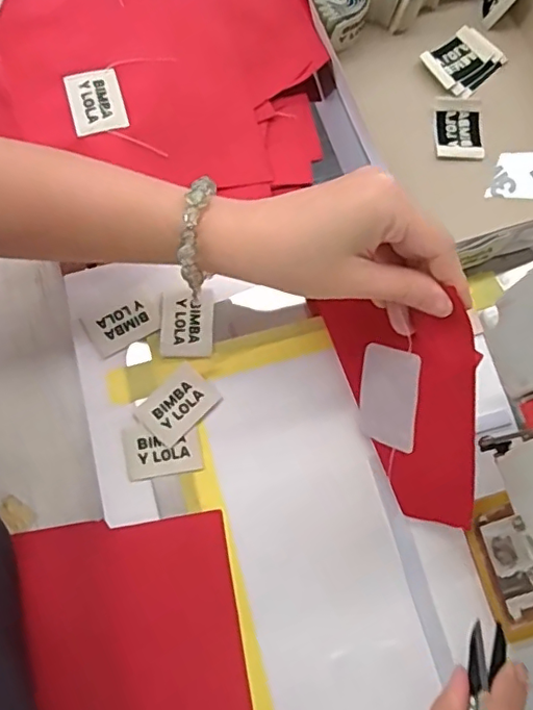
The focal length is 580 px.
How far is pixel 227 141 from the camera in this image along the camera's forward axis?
1.371ft

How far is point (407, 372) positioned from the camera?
0.340 m

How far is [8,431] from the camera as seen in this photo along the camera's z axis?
0.404m

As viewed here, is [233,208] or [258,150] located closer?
[233,208]

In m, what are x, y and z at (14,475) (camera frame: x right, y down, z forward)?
(-0.172, 0.082, 0.396)

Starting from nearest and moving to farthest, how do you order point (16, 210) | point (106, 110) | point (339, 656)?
1. point (16, 210)
2. point (339, 656)
3. point (106, 110)

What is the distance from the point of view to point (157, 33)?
42.8 centimetres

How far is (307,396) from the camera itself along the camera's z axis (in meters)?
0.390

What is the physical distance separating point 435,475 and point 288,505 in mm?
97

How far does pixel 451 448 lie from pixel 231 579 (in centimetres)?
15.6

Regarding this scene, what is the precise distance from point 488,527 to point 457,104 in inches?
12.03

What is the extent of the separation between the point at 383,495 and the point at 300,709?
0.443ft

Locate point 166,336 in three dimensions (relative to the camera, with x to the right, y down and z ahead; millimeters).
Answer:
(-68, -12, 395)

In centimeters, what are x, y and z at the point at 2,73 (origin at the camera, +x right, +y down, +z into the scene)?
(-19.2, -20.5, 42.1)

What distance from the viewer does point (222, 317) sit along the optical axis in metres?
0.403

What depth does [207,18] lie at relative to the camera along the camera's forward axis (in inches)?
18.04

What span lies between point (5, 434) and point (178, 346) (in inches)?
5.38

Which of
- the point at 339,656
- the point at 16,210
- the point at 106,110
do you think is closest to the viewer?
the point at 16,210

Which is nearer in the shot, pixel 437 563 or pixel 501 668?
pixel 501 668

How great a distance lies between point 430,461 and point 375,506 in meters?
0.052

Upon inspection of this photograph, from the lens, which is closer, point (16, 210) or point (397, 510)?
point (16, 210)

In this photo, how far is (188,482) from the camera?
0.376m

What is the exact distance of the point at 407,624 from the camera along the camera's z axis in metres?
0.352
